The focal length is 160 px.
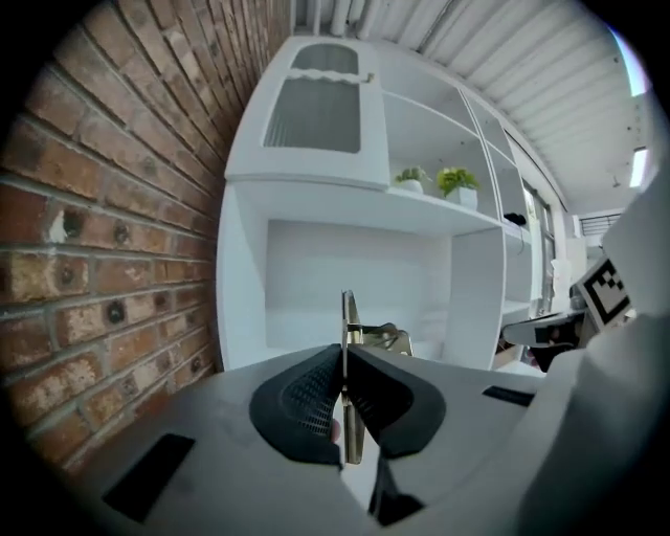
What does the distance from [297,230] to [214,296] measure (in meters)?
0.357

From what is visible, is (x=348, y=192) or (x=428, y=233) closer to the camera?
(x=348, y=192)

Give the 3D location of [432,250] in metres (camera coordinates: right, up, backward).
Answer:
(0.433, 0.078, -0.665)

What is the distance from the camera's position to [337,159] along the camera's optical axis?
0.243m

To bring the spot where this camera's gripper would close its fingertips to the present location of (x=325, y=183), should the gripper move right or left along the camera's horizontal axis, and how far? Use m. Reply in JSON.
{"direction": "left", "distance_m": 0.032}

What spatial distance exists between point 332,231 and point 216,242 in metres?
0.393

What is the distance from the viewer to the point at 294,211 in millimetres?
401

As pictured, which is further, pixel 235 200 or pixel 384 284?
pixel 384 284

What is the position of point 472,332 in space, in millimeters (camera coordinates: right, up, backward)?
(455, -221, -421)

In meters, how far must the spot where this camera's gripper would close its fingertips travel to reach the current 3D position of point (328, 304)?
0.487

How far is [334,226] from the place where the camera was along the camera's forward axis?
593mm

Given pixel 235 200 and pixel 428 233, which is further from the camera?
pixel 428 233

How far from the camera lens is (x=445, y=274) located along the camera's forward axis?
26.61 inches

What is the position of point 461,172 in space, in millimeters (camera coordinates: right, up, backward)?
(342, 268, -337)

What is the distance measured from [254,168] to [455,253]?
680 mm

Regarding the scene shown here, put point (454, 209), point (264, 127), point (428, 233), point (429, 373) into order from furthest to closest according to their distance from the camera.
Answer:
1. point (428, 233)
2. point (454, 209)
3. point (264, 127)
4. point (429, 373)

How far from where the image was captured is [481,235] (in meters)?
0.416

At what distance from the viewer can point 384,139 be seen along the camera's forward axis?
257mm

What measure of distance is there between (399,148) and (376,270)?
485 mm

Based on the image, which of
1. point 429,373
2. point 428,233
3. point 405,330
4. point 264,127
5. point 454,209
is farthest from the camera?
point 405,330

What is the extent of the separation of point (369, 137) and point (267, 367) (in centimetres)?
36.6

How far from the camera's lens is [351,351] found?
96 mm

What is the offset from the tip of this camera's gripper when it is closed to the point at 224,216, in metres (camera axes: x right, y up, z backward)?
(-0.205, 0.142, -0.121)

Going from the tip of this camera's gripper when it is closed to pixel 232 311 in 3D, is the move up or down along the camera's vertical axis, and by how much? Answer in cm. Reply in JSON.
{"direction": "down", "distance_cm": 3.0}

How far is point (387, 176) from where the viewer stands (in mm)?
257

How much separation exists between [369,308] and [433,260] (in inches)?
14.86

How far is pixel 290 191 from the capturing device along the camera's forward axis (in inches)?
11.22
